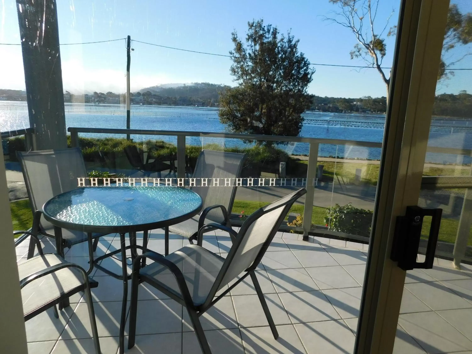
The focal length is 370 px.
Question: real length of the chair backrest @ (254, 239)? (Unit: metres)
Answer: It comes to about 0.61m.

Question: How long is the table glass top @ (122, 205) in reality? (Unit: metres)
Answer: About 0.73m.

Question: Quick one: the table glass top @ (122, 205) or the door lock @ (414, 237), which is farther out from the camera?
Answer: I think the table glass top.

Question: The door lock @ (414, 237), length end to end? (Unit: metres)
Answer: I'd put the door lock @ (414, 237) at 0.18m.

